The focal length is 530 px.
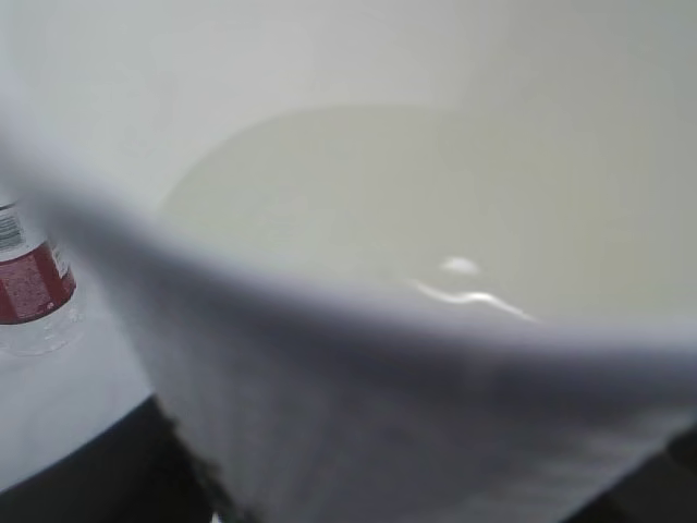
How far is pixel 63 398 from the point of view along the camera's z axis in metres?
0.32

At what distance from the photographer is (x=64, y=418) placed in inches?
12.31

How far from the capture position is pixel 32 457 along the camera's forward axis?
0.29 m

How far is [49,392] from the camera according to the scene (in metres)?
0.32

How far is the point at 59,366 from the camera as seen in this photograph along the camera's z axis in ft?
1.11

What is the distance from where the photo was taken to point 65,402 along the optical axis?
1.053 feet

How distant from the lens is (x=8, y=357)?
33.7 cm

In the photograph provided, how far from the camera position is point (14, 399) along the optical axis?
31.7 centimetres
